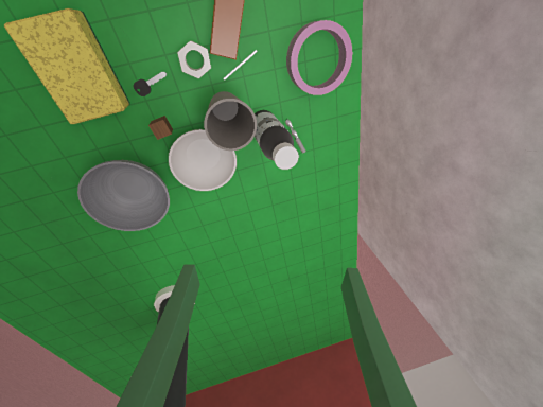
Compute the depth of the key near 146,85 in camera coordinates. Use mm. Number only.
360
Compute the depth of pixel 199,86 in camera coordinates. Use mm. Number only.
379
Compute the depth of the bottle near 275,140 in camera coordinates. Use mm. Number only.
325
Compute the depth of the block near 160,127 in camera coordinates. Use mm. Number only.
376
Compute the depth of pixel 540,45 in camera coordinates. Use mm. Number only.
408
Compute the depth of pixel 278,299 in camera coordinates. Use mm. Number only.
710
